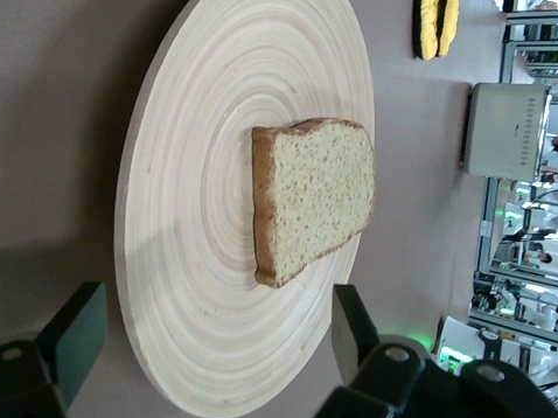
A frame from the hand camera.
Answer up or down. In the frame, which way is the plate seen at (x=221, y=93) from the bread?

Up

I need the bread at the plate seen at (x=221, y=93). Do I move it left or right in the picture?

Left

